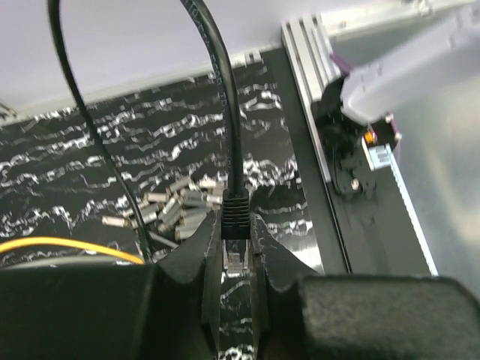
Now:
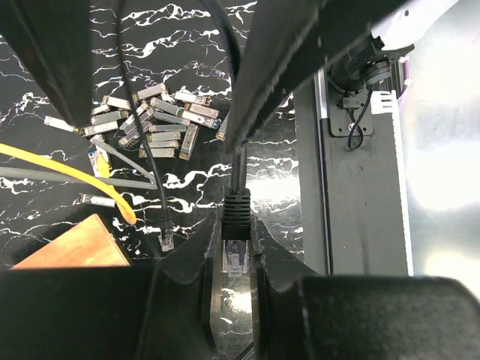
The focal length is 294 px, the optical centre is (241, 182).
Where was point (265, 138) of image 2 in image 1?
[279, 206]
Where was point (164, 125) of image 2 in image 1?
[193, 210]
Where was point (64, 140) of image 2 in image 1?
[117, 234]
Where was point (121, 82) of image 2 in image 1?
[157, 182]
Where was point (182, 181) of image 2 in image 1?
hidden
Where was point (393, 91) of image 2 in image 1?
[387, 144]
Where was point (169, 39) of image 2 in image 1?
[190, 141]
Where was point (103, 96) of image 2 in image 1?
[144, 194]
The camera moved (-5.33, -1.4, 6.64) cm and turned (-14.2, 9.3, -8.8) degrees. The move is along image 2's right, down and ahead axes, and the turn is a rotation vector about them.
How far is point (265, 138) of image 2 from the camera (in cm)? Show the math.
Same point in image 1: (279, 206)
Lens distortion: small
Without the rotation = (279, 206) rotated by (14.2, -9.3, 8.8) degrees = (233, 135)
Shift in x = 233 - 265 = -32 px
Pixels from centre = 233 - 241 = -8 px
Depth = (focal length * move right - pixels from centre * move ahead) / shift = (294 * (-5.33) - (-8) * 6.64) / (-32) = (-1567.02 - (-53.12)) / (-32) = -1513.9 / (-32) = 47.3 cm
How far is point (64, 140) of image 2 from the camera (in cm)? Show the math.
Same point in image 1: (117, 234)
Lens distortion: small
Without the rotation = (117, 234) rotated by (14.2, -9.3, 8.8) degrees = (55, 137)
Shift in x = 55 - 64 = -9 px, too small to triangulate
Depth ~ 45.6 cm
